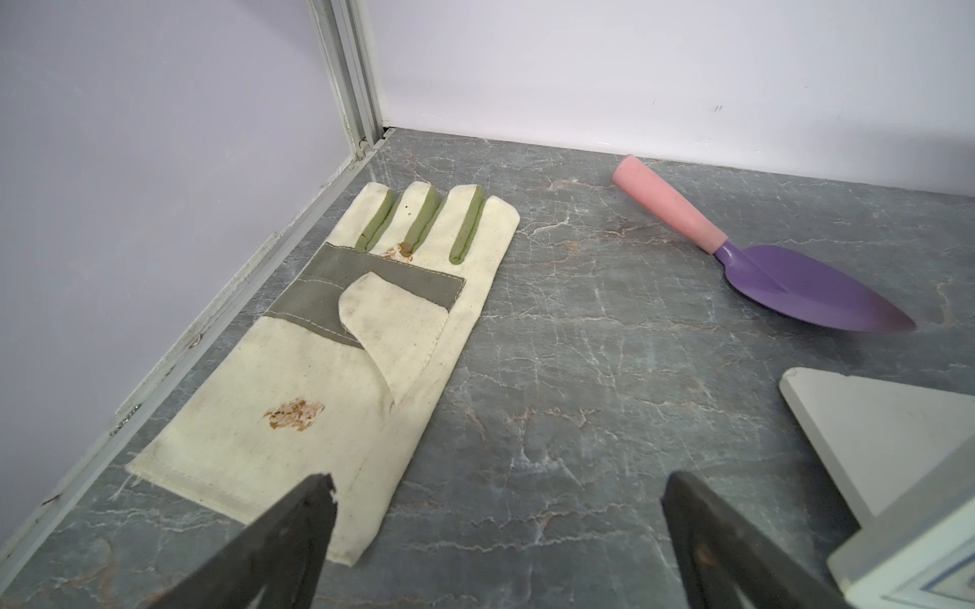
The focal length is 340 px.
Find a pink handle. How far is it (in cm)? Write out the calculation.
Location: (635, 178)
Edges: (619, 165), (719, 247)
Span in the image = √((719 - 619)² + (247 - 165)²) = 129 px
Real span ≈ 9.9 cm
Distance from the camera = focal length · real span / span in the image = 340 · 9.9 / 129 = 26.1 cm
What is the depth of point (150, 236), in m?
0.236
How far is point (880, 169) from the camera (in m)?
0.364
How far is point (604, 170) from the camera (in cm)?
35.4
